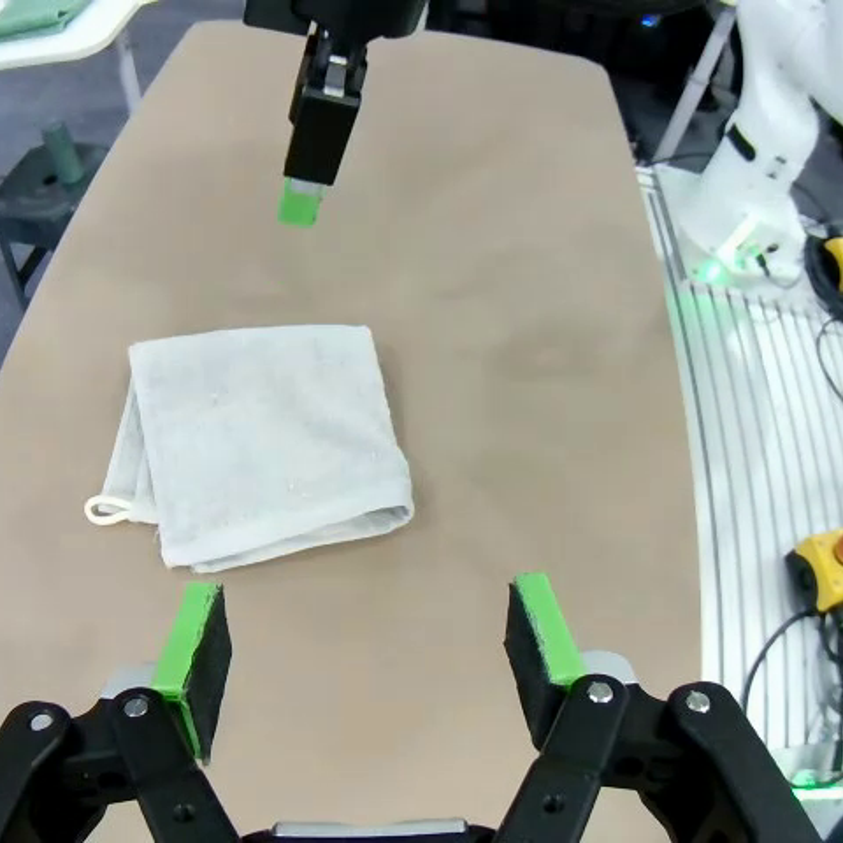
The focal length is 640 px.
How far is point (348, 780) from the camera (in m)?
0.375
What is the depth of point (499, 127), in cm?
67.2
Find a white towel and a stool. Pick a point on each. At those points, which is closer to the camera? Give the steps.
White towel: pixel (257, 452), depth ≈ 46.5 cm
Stool: pixel (30, 202), depth ≈ 121.8 cm
Compare the depths: 46.5 < 121.8
Closer to the camera: white towel
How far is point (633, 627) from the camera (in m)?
0.426
